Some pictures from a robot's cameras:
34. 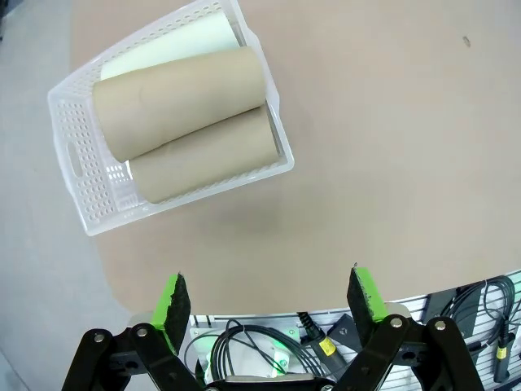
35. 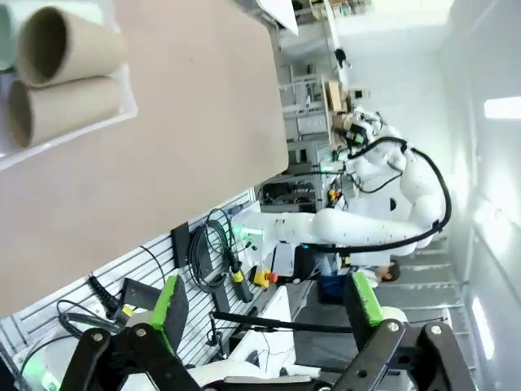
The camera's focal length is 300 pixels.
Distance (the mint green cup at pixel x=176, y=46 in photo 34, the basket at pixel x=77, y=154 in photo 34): 24.5cm
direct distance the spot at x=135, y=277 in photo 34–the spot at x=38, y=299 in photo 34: 159.3cm
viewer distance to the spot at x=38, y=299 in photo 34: 139.2cm
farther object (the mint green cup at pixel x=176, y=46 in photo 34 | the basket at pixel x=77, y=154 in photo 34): the basket
